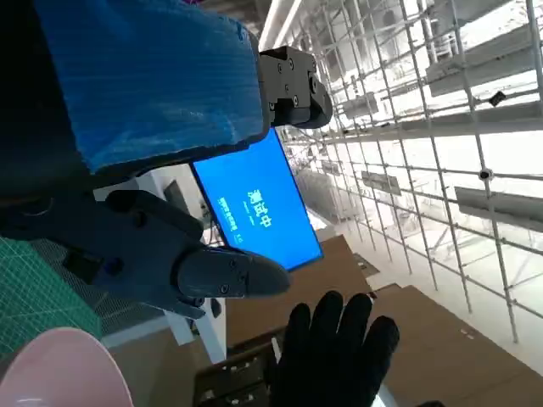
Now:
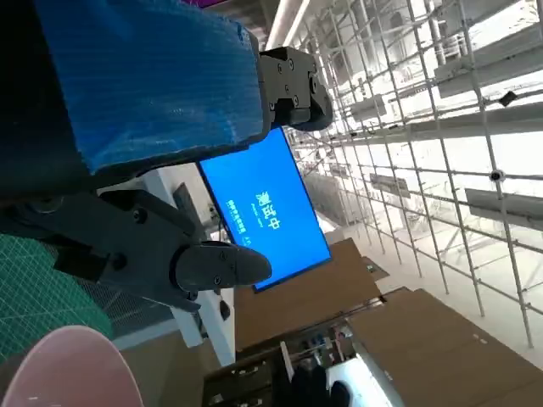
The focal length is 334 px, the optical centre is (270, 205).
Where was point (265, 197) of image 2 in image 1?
[256, 195]
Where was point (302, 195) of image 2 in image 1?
[294, 193]
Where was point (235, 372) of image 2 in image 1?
[226, 368]
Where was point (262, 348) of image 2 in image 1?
[254, 345]
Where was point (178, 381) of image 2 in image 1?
[169, 378]
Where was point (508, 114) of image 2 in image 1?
[497, 114]
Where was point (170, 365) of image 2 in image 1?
[161, 361]
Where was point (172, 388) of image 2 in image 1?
[163, 385]
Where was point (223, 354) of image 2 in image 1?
[214, 352]
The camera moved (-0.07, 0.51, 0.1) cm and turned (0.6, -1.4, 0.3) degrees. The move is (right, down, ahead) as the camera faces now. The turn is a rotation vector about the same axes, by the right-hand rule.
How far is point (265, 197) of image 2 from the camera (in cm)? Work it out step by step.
Same point in image 1: (256, 195)
Lens distortion: small
Without the rotation = (256, 195) rotated by (-0.6, 1.4, -0.3) degrees = (264, 199)
Shift in y = 199 - 197 = 2 px, too small to triangulate
Depth by eye ≈ 128.0 cm
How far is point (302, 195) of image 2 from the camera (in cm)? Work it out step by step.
Same point in image 1: (294, 193)
Lens distortion: small
Without the rotation = (294, 193) rotated by (-0.6, 1.4, -0.3) degrees = (302, 196)
Shift in y = 196 - 195 = 1 px, too small to triangulate
Depth by eye ≈ 129.5 cm
